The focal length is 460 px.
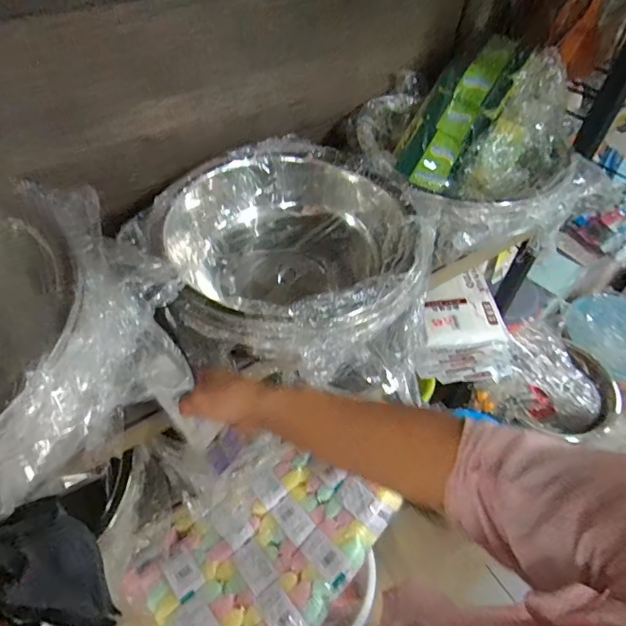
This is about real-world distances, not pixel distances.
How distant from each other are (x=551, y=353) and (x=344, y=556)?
2.880 feet

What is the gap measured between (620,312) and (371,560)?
111.2cm

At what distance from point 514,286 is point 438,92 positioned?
1.900ft

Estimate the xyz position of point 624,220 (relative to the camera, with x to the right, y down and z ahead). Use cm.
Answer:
(98.9, -29.4, 146.5)

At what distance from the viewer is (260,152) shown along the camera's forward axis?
0.678 metres

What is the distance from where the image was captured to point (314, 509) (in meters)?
0.895

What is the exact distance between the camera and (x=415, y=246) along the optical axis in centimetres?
55.8

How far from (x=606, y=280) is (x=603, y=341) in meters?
0.266

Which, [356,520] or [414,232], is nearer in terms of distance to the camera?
[414,232]

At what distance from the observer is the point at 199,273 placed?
59.6cm

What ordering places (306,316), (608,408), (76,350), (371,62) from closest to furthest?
(76,350) → (306,316) → (371,62) → (608,408)

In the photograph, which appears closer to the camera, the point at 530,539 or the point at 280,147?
the point at 530,539

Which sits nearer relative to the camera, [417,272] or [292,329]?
[292,329]

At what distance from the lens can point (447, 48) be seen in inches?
31.24

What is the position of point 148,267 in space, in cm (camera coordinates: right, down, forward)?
(-16.6, -4.6, 46.7)

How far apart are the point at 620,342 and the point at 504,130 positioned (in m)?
0.996

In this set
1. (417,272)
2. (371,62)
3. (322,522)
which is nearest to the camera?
(417,272)

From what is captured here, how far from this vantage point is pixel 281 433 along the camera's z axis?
0.485 meters

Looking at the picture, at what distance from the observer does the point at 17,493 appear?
0.349 meters

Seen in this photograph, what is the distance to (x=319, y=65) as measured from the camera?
0.748 meters

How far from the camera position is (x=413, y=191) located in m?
0.649

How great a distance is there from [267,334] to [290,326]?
26mm

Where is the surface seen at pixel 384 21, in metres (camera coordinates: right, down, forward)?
(0.116, -0.470, 0.745)
